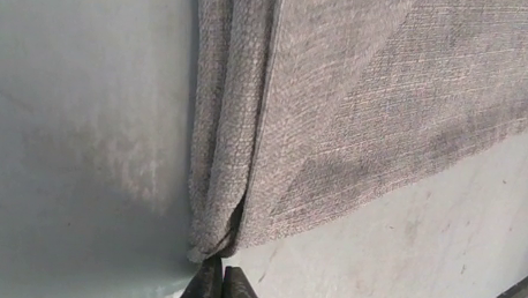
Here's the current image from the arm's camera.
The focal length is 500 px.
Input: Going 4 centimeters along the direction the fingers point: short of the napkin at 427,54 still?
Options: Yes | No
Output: Yes
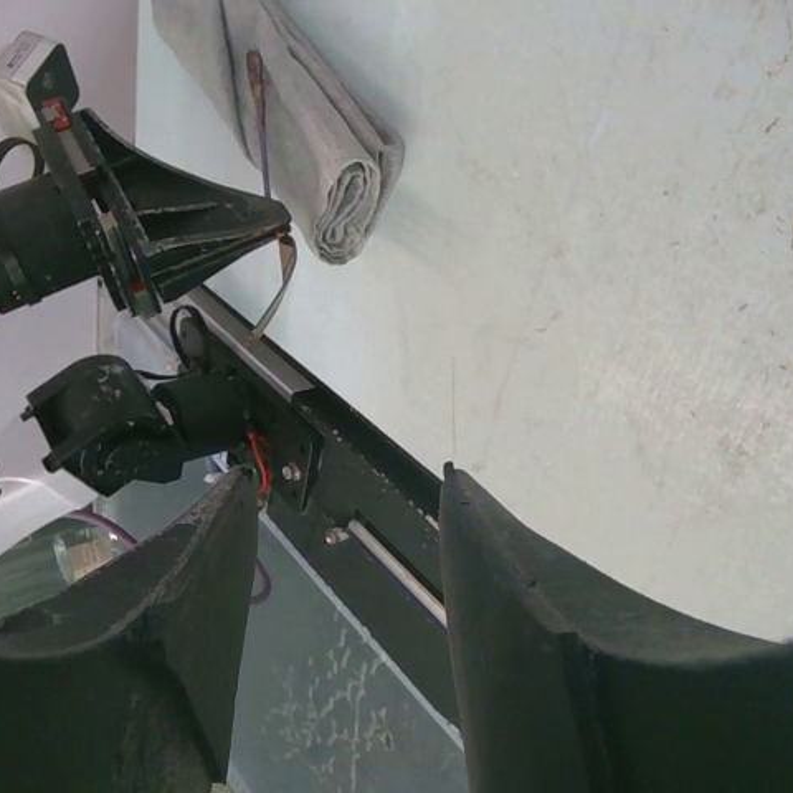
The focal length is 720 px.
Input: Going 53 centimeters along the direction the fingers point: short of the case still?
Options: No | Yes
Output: No
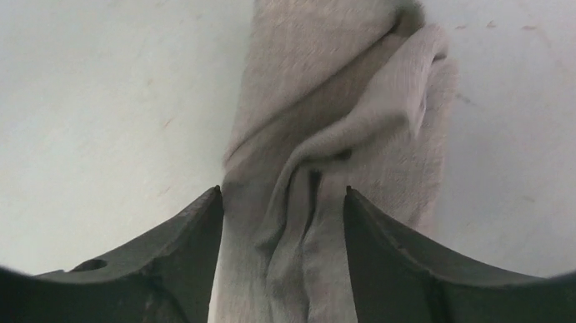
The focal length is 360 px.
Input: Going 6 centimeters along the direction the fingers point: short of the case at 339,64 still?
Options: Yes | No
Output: No
